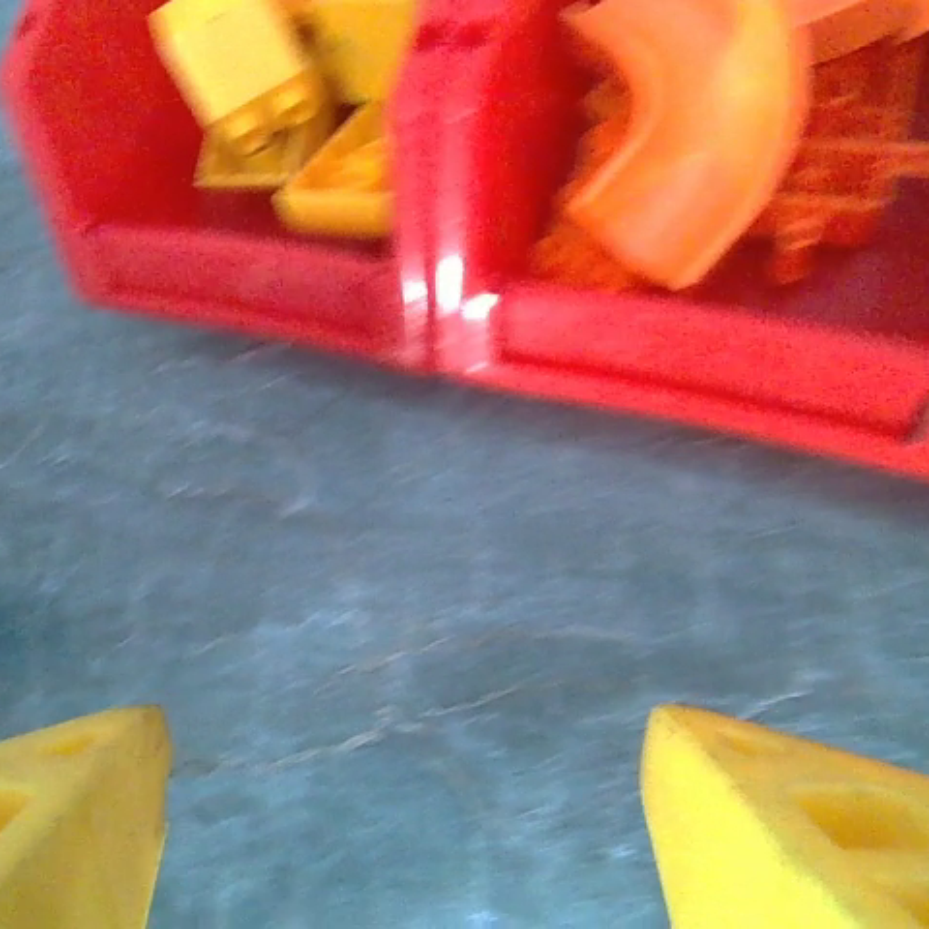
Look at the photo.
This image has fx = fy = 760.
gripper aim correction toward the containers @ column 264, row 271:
Left: 37 mm and up: 30 mm
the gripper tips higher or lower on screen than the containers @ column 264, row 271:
Lower
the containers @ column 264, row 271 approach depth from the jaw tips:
132 mm
